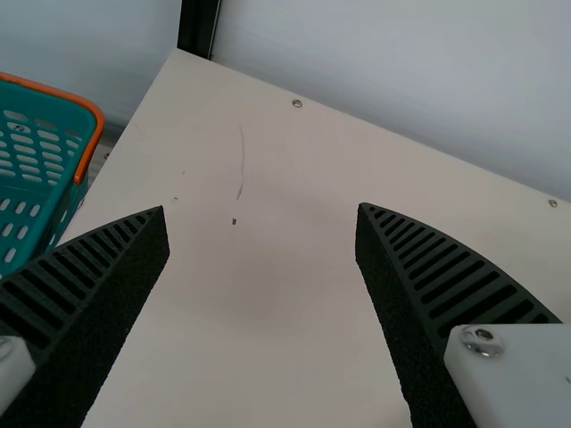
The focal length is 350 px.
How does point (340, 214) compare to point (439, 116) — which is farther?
point (439, 116)

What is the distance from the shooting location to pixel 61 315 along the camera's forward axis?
0.077 metres

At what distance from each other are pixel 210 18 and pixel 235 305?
0.328 m

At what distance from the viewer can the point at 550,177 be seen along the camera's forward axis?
0.629 meters

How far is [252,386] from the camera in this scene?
0.868 feet

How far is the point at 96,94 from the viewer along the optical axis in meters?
0.556

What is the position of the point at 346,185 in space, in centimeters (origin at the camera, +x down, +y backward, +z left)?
(-2.7, -41.2, -7.2)

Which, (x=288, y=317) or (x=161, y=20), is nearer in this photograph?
(x=288, y=317)

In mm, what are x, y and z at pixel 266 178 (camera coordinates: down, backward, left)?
(-32, -375, 21)

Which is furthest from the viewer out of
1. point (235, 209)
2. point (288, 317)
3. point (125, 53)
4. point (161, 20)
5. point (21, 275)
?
point (125, 53)

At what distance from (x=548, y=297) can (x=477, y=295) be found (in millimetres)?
468

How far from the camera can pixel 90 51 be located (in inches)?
19.45

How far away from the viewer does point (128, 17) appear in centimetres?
45.0

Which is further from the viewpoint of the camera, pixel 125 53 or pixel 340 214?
pixel 125 53

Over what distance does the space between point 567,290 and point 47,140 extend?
699 millimetres

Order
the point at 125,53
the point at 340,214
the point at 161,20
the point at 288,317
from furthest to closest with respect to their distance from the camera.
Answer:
the point at 125,53 → the point at 161,20 → the point at 340,214 → the point at 288,317

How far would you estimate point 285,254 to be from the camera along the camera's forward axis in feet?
1.100

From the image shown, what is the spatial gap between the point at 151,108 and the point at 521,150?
57.7 centimetres

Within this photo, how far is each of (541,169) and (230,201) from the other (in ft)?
1.901

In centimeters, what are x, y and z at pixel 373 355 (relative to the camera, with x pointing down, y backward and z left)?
(13.3, -31.3, -7.9)

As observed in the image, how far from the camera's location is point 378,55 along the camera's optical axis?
463mm

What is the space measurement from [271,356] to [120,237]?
0.683 ft

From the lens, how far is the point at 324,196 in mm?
391
